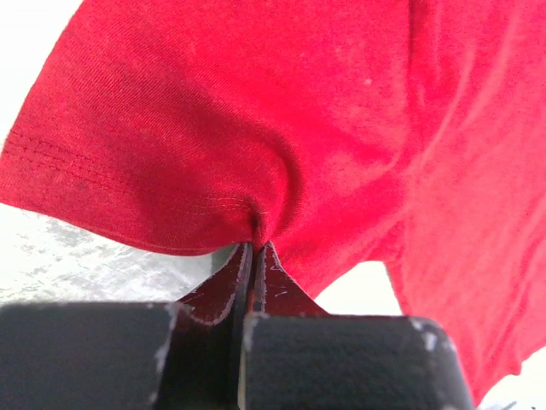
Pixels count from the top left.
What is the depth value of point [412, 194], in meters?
0.197 m

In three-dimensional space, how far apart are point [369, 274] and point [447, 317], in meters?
0.131 m

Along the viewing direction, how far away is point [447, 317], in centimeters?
29.9 cm

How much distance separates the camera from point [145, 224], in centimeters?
14.2 cm

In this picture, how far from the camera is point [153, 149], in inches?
5.1 in

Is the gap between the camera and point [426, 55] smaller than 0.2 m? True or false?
True

